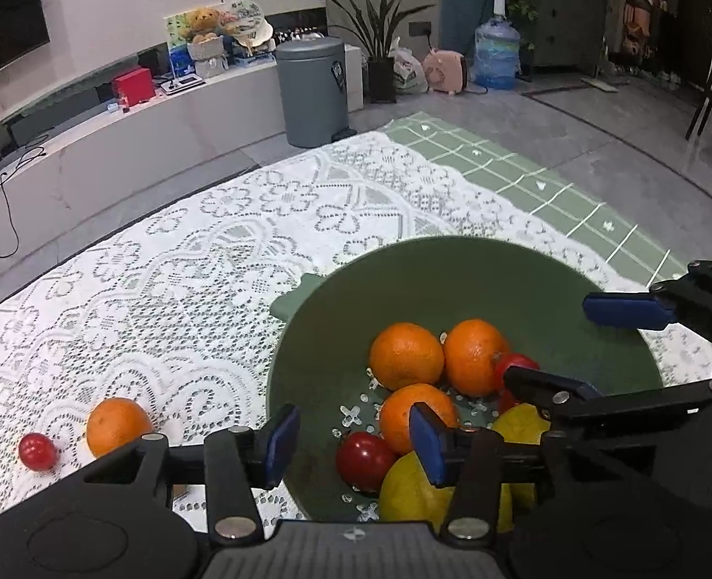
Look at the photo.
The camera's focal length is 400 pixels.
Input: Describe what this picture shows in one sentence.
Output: Black gripper jaws are over a lace-covered table holding a green bowl of orange, red and yellow fruit, with an orange fruit and a small red one outside the bowl and a room in the background.
Input: please estimate depth for the grey bin at (313, 99)
A rough figure will do. Answer in a sentence.
Output: The distance from the camera to the grey bin at (313, 99) is 131 cm.
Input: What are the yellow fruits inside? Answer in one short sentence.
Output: The yellow fruits are in the green bowl.
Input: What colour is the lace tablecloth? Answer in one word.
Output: White
